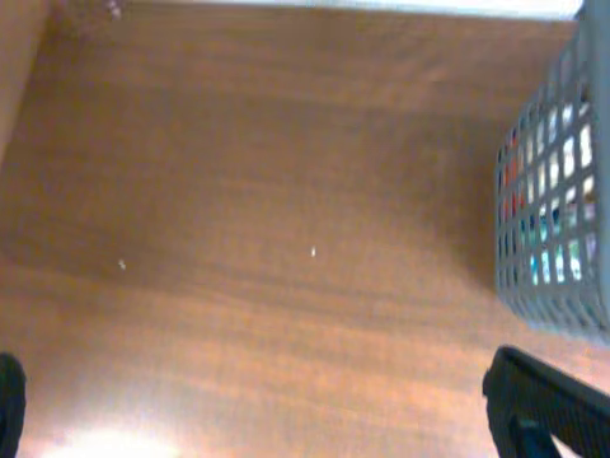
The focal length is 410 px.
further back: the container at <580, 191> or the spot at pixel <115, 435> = The spot at pixel <115, 435>.
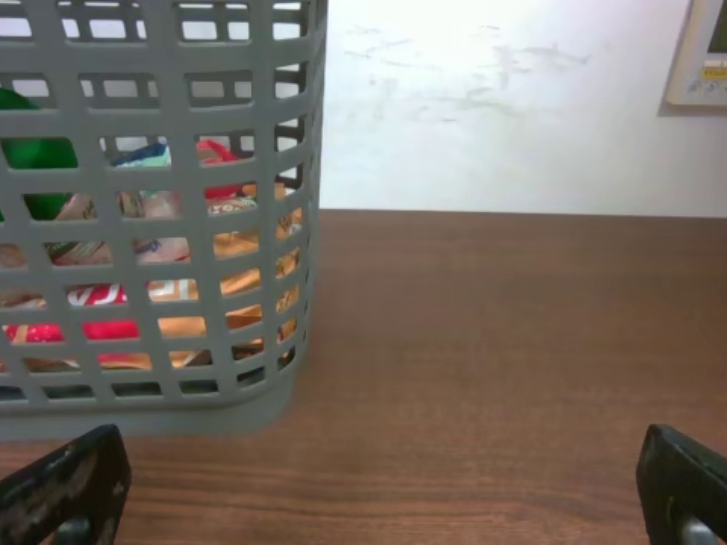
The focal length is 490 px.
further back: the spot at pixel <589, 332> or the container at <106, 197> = The spot at pixel <589, 332>.
